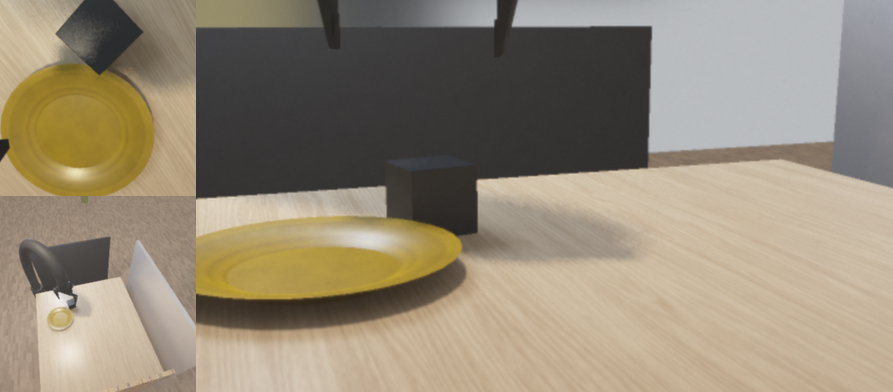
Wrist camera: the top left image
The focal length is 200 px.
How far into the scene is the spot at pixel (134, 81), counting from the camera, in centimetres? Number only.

22.4

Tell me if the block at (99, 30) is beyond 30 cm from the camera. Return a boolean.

false

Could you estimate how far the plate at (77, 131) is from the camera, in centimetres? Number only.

24.5

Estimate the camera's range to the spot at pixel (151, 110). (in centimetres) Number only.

23.6

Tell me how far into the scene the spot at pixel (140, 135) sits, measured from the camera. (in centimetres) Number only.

23.5

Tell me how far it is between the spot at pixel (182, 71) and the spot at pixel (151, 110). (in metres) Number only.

0.054

